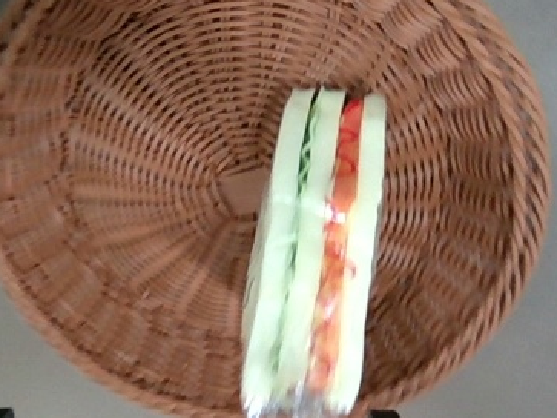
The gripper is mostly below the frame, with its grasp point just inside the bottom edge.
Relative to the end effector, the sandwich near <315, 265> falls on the right.
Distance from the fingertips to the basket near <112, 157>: 207 mm.
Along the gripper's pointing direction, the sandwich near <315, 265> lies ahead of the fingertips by 105 mm.
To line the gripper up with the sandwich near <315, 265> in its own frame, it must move 18 mm up.
